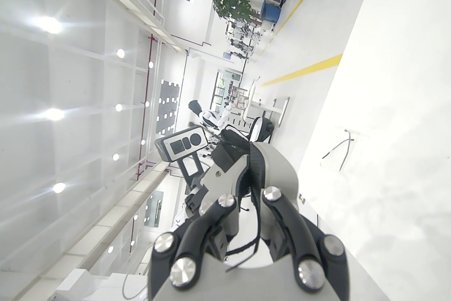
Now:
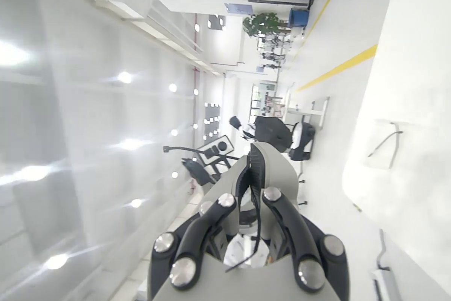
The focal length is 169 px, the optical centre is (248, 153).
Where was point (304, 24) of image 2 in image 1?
[274, 20]
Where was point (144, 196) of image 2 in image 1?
[70, 180]
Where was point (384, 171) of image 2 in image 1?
[335, 172]
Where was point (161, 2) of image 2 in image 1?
out of view
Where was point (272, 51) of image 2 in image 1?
[241, 39]
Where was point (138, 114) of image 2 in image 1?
[67, 76]
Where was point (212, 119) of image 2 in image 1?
[169, 100]
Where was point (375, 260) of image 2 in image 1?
hidden
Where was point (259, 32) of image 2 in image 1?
[230, 15]
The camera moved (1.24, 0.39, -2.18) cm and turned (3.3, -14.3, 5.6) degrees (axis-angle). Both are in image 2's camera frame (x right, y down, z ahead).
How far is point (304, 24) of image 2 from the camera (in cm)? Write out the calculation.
In image 1: (274, 20)
Lens distortion: small
Without the rotation = (274, 20) rotated by (-3.3, 14.3, -5.6) degrees = (304, 24)
Shift in x = 304 - 304 = 0 px, too small to triangulate
Depth ≈ 493.2 cm
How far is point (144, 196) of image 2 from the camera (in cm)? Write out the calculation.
In image 1: (70, 180)
Lens distortion: small
Without the rotation = (70, 180) rotated by (-3.3, 14.3, -5.6) degrees = (143, 197)
Shift in x = 143 - 144 = -1 px, too small to triangulate
Depth ≈ 526.1 cm
